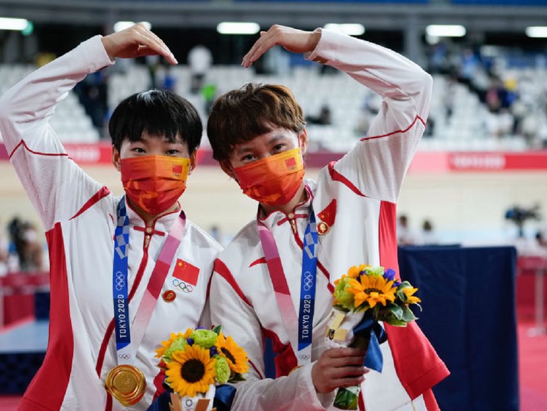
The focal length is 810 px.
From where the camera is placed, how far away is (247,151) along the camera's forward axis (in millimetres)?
2347

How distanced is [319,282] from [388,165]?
1.33ft

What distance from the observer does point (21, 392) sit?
705cm

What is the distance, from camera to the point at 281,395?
6.87ft

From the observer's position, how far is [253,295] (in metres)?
2.30

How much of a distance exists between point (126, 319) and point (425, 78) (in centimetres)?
111

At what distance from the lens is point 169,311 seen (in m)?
2.36

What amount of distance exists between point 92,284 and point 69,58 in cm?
68

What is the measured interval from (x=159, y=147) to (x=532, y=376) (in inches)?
268

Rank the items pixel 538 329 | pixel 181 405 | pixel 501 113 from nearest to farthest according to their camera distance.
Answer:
pixel 181 405 → pixel 538 329 → pixel 501 113

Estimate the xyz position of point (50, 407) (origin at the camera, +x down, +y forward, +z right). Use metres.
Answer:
(0.58, 2.33, -0.65)

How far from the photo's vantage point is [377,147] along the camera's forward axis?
2373mm

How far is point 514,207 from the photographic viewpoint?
1877cm

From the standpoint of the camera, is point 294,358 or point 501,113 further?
point 501,113

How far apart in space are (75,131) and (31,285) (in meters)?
5.78

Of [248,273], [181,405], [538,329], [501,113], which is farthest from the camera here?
[501,113]

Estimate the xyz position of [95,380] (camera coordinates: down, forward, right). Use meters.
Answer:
(0.50, 2.30, -0.51)

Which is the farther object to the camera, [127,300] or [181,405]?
[127,300]

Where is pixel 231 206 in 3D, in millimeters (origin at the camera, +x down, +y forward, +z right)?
(29, 19340, -1016)

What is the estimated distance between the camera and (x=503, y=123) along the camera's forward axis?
19845mm

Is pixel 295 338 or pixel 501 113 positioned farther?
pixel 501 113

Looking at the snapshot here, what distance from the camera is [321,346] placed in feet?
7.41

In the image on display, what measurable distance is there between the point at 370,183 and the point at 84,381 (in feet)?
3.31
